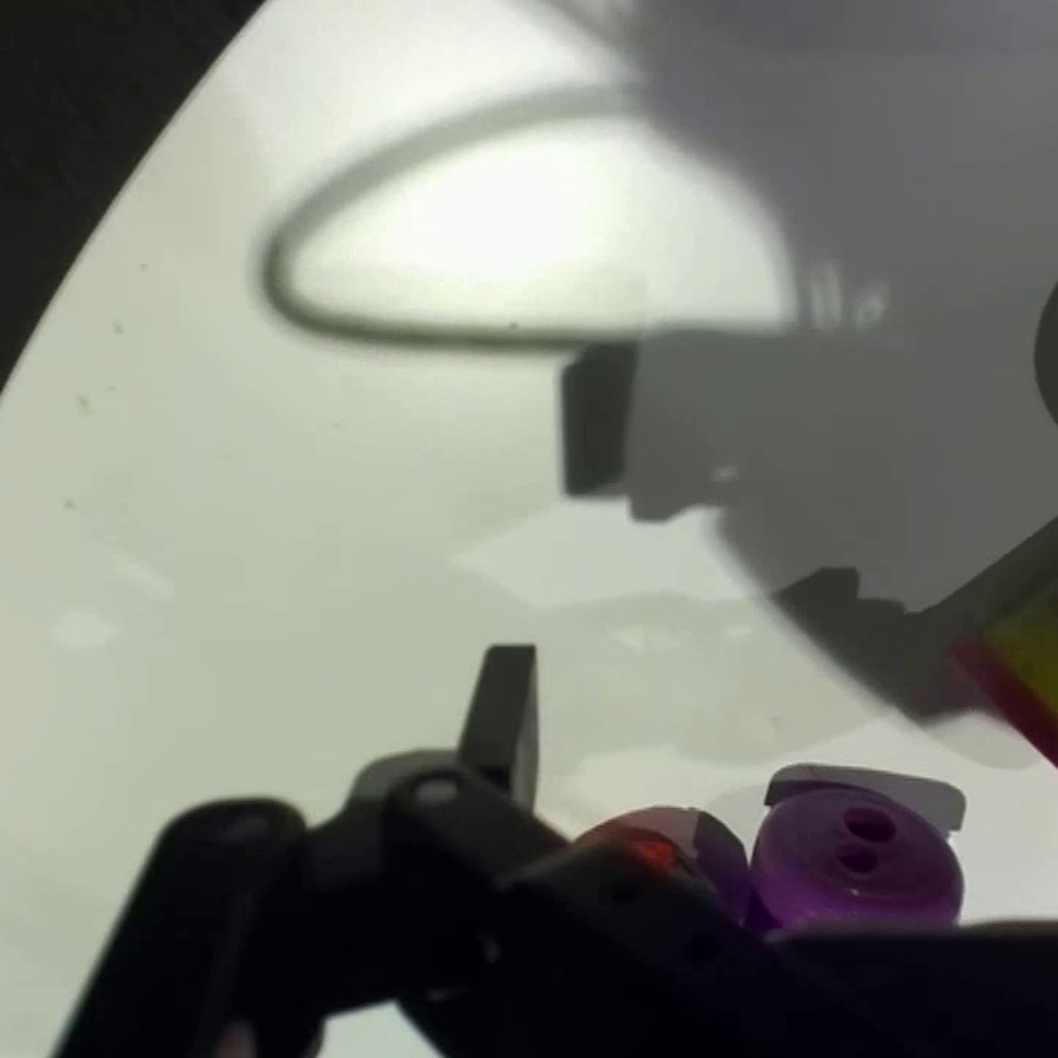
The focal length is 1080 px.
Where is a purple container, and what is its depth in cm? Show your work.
Position in the image: (853, 861)
Edges: (751, 859), (954, 856)
Apparent size = sqrt((954 - 751)**2 + (859 - 856)**2) = 203 px
Actual size ~ 4.3 cm
Depth = focal length * actual size / apparent size = 1080 * 4.3 / 203 = 22.9 cm
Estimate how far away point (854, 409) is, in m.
0.22
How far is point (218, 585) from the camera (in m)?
0.25
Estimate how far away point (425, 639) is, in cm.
25.1
